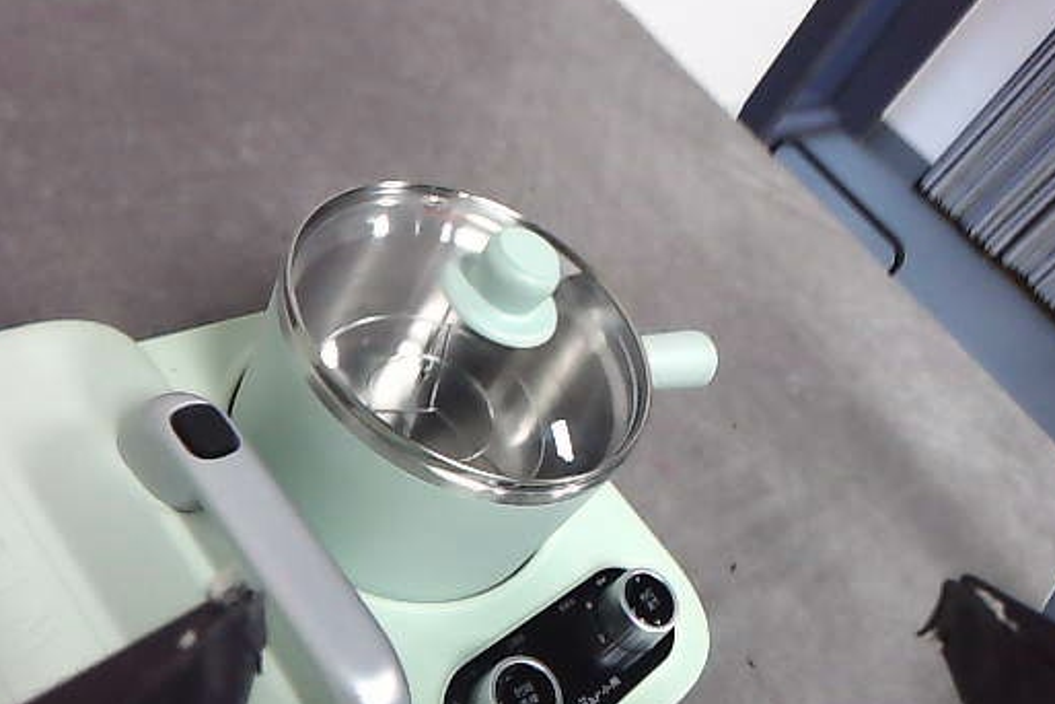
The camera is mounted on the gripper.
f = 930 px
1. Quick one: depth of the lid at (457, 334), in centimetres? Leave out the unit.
38.4
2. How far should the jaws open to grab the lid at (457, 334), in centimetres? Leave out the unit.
10.4
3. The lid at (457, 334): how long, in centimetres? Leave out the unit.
15.2
